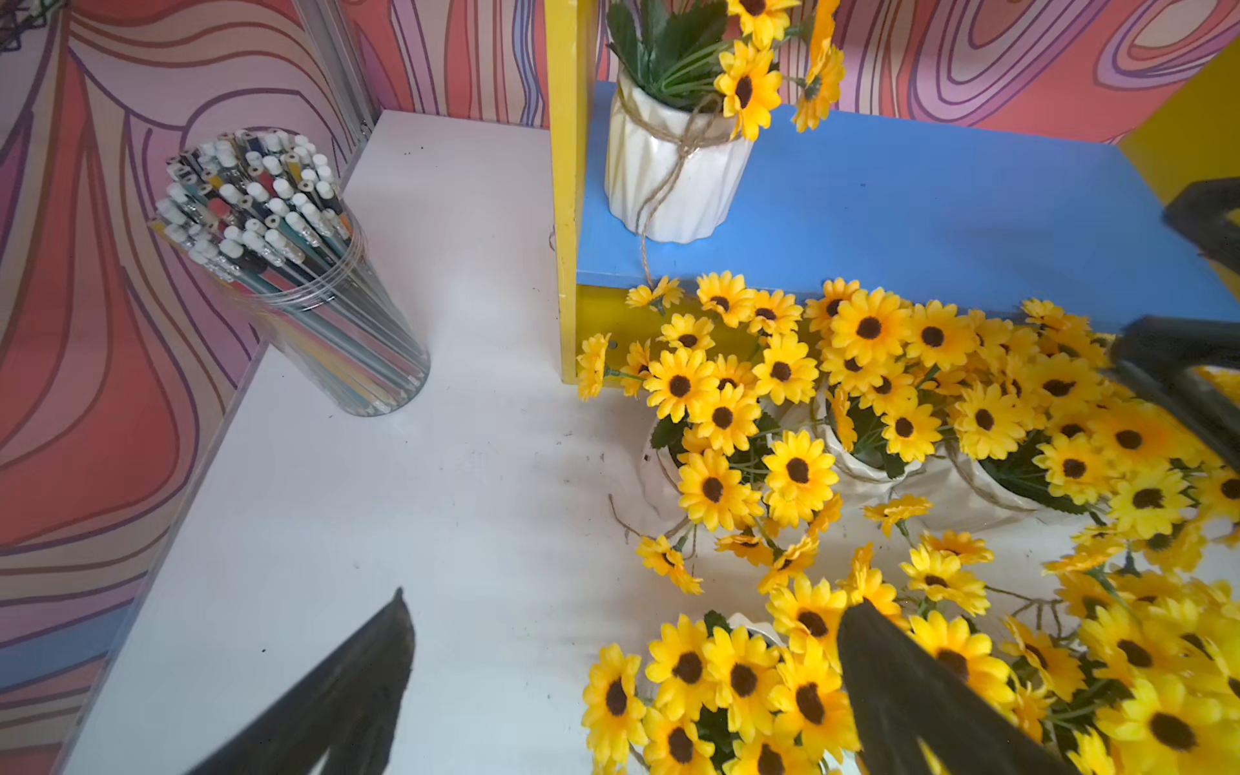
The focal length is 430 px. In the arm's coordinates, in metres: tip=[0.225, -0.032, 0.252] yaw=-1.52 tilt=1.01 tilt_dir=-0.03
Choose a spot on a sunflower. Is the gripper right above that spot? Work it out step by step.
Sunflower: pixel (613, 706)
Going straight down, the gripper lands at: (579, 648)
Gap right in the image: about 0.011 m
Gap up in the image: about -0.023 m
Image right, in the arm's axes = (cos(yaw), sin(yaw)) = (cos(-1.52), sin(-1.52)) = (0.051, -0.999)
Image up, in the arm's axes = (-sin(yaw), cos(yaw)) = (0.999, 0.051)
Move = gap right * image right + gap up * image up = 0.011 * (0.051, -0.999) + (-0.023) * (0.999, 0.051) = (-0.022, -0.012) m
Goal = tip + move = (0.225, -0.032) + (-0.022, -0.012) = (0.203, -0.044) m
Distance to move = sqrt((-0.022)^2 + (-0.012)^2) = 0.025 m
Lined up (within 0.02 m)? 0.025 >= 0.02, so no
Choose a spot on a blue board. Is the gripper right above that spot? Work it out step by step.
Blue board: pixel (979, 219)
Going straight down, the gripper lands at: (579, 648)
Gap right in the image: about 0.284 m
Gap up in the image: about 0.263 m
Image right, in the arm's axes = (cos(yaw), sin(yaw)) = (cos(-1.52), sin(-1.52)) = (0.051, -0.999)
Image up, in the arm's axes = (-sin(yaw), cos(yaw)) = (0.999, 0.051)
Move = gap right * image right + gap up * image up = 0.284 * (0.051, -0.999) + 0.263 * (0.999, 0.051) = (0.277, -0.270) m
Goal = tip + move = (0.225, -0.032) + (0.277, -0.270) = (0.502, -0.302) m
Distance to move = sqrt(0.277^2 + (-0.270)^2) = 0.387 m
Lined up (within 0.02 m)? 0.387 >= 0.02, so no
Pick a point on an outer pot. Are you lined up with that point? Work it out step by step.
Outer pot: pixel (686, 219)
Going straight down, the gripper lands at: (579, 648)
Gap right in the image: about 0.049 m
Gap up in the image: about 0.216 m
Image right, in the arm's axes = (cos(yaw), sin(yaw)) = (cos(-1.52), sin(-1.52)) = (0.051, -0.999)
Image up, in the arm's axes = (-sin(yaw), cos(yaw)) = (0.999, 0.051)
Move = gap right * image right + gap up * image up = 0.049 * (0.051, -0.999) + 0.216 * (0.999, 0.051) = (0.218, -0.038) m
Goal = tip + move = (0.225, -0.032) + (0.218, -0.038) = (0.443, -0.070) m
Distance to move = sqrt(0.218^2 + (-0.038)^2) = 0.221 m
Lined up (within 0.02 m)? 0.221 >= 0.02, so no
